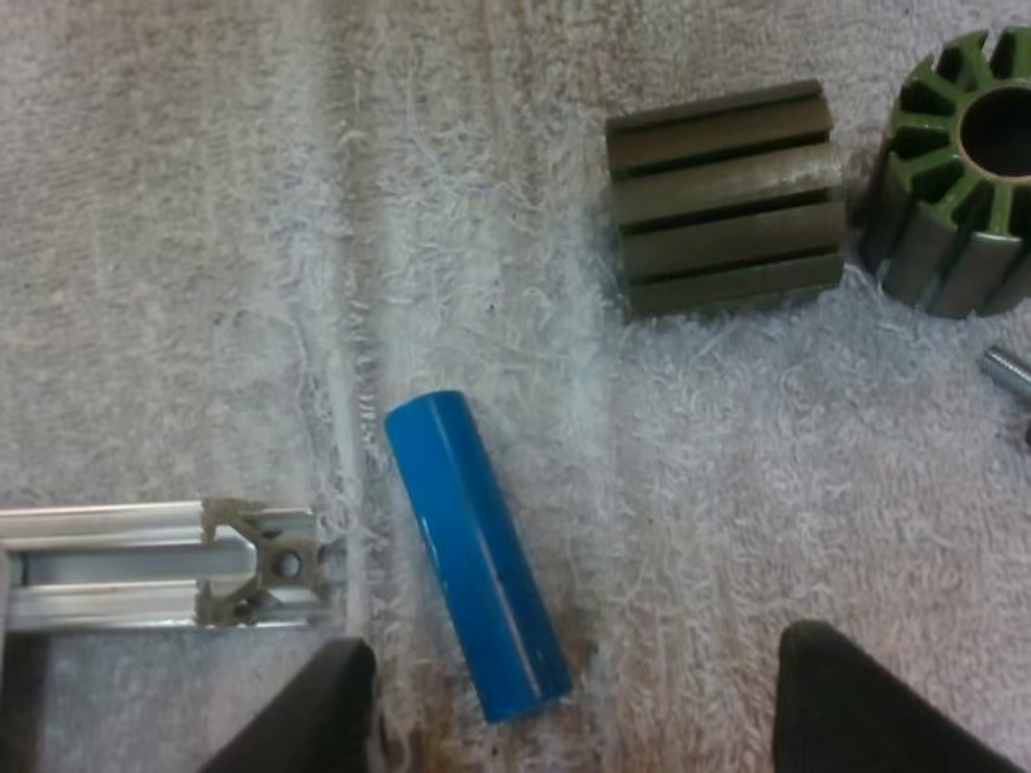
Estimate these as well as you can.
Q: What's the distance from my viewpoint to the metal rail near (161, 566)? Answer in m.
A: Approximately 0.192 m
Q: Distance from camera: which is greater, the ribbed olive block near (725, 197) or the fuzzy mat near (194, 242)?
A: The fuzzy mat
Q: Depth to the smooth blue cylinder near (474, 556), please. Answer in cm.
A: Approximately 18.9 cm
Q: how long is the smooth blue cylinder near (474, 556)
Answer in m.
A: Approximately 0.065 m
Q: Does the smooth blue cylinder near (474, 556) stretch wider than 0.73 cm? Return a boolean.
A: True
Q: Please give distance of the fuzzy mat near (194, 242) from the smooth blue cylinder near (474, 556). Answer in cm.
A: Approximately 10.6 cm
